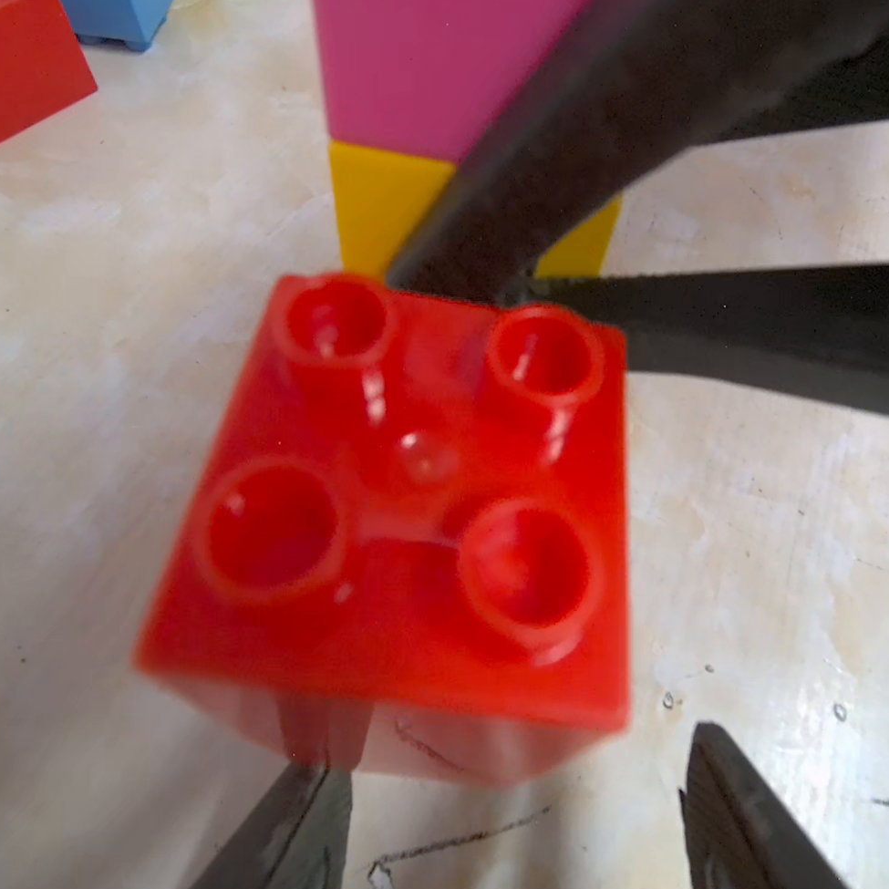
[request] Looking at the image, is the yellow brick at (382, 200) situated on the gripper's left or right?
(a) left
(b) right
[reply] a
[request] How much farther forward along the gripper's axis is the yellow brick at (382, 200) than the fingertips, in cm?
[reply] 0.6 centimetres
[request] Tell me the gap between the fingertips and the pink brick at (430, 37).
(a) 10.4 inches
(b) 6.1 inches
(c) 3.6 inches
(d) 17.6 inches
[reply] c
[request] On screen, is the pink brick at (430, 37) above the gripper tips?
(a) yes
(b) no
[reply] a
